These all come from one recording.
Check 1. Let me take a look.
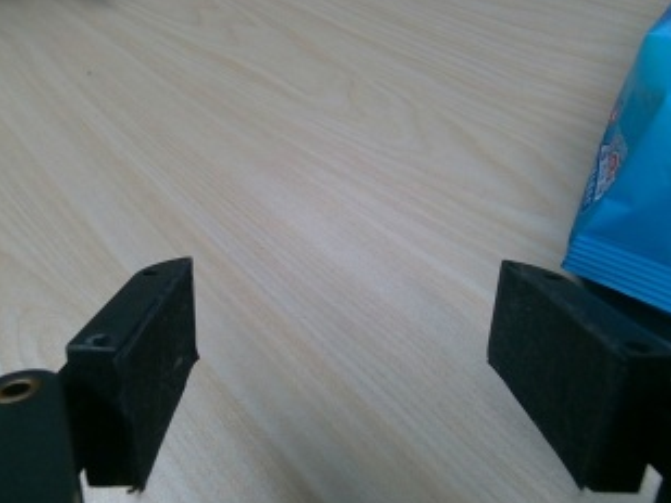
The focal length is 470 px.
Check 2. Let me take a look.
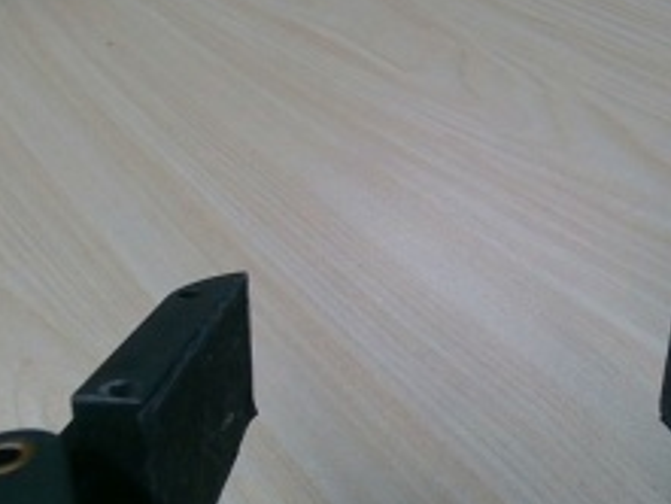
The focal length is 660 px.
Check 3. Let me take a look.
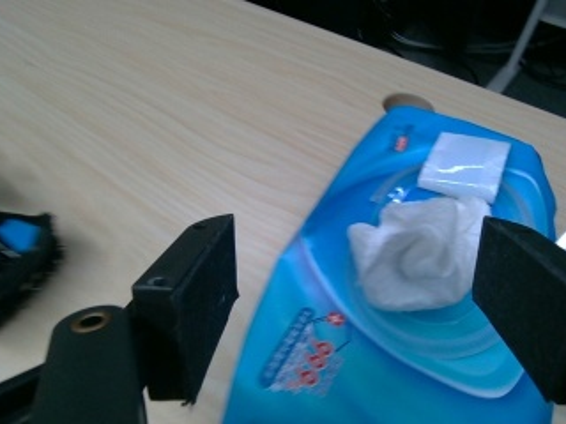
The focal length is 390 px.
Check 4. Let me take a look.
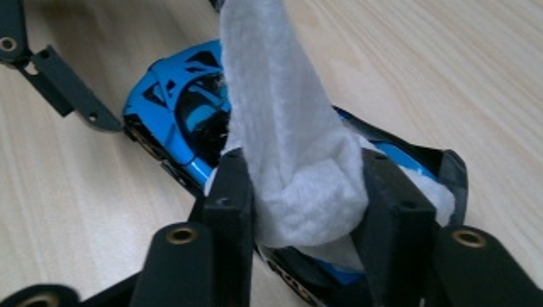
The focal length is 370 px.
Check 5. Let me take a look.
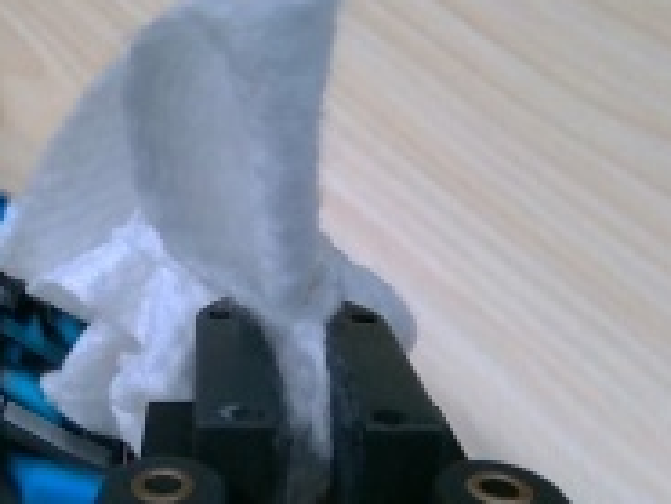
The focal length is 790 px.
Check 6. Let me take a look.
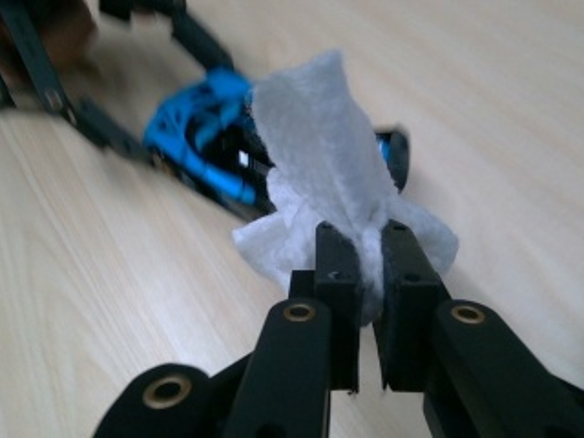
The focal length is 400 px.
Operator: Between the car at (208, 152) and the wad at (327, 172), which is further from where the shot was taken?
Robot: the car
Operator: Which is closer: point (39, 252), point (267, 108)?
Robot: point (267, 108)
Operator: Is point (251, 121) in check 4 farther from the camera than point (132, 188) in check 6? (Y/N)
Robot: N
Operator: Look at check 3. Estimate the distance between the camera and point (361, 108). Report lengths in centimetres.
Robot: about 35.1 cm
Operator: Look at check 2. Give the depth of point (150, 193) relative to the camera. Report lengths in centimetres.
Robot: about 22.5 cm
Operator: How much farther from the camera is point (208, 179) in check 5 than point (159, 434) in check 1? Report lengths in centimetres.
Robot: 2.9 cm
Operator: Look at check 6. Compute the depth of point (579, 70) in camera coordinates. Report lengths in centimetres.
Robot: about 21.5 cm
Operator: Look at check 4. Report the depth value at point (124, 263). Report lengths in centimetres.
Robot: about 14.8 cm
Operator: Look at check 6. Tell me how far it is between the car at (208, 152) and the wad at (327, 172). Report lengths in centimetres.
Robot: about 11.4 cm
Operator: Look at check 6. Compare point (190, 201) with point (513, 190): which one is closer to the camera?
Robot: point (513, 190)
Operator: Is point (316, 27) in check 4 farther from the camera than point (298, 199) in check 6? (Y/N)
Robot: Y
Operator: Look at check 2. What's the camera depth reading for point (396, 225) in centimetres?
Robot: about 19.6 cm
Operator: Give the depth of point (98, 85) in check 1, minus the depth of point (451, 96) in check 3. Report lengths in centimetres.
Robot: -11.2 cm
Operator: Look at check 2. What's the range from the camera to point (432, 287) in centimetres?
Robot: about 17.9 cm
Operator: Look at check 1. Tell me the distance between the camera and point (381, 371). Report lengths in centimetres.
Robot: about 14.5 cm
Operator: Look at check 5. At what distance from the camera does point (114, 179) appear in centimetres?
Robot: about 12.4 cm
